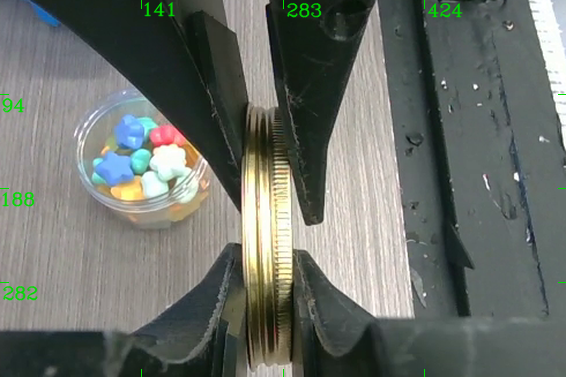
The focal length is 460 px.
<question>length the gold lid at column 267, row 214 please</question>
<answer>7.1 centimetres</answer>
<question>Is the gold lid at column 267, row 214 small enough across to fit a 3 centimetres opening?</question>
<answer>yes</answer>
